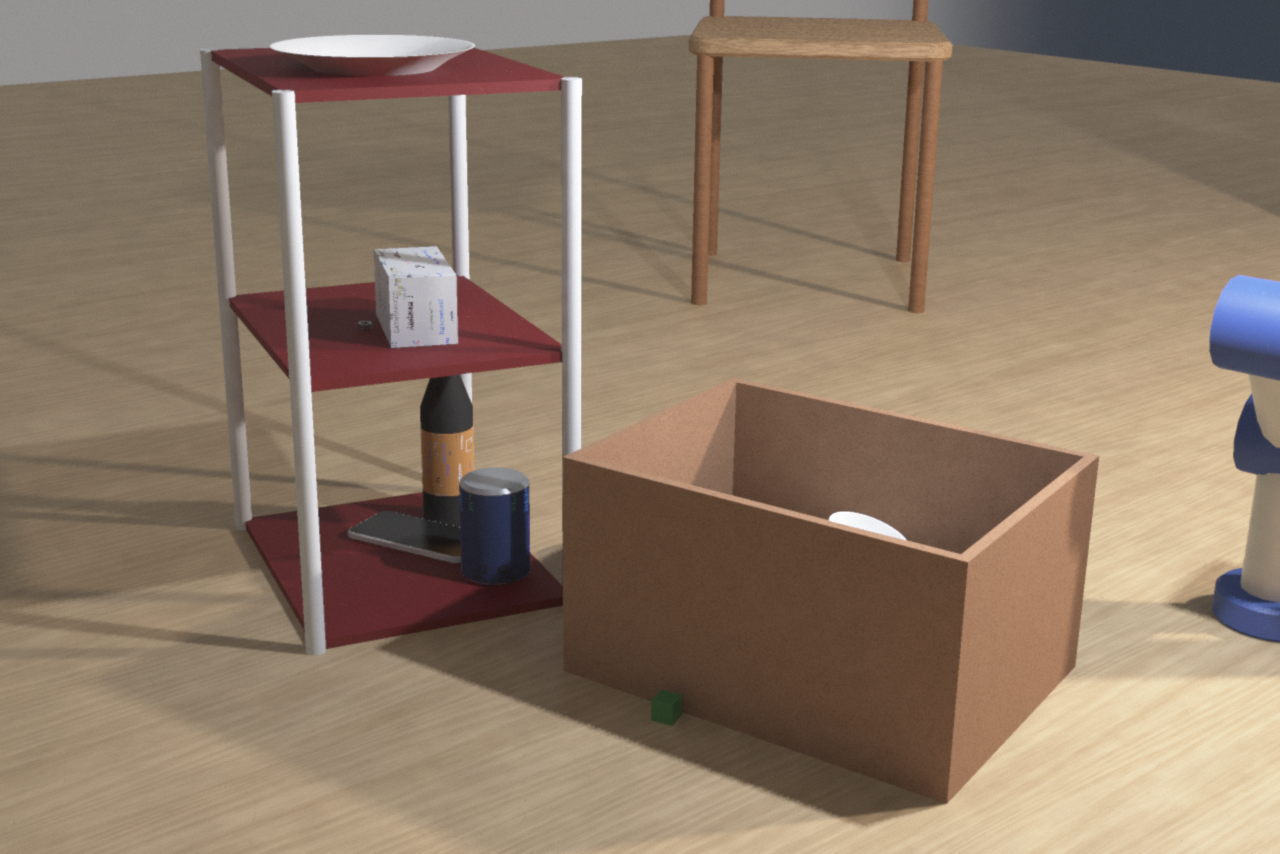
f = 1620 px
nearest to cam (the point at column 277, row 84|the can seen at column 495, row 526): The point at column 277, row 84.
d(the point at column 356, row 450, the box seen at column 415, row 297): 58 centimeters.
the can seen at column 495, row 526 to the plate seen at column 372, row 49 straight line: 50 centimeters.
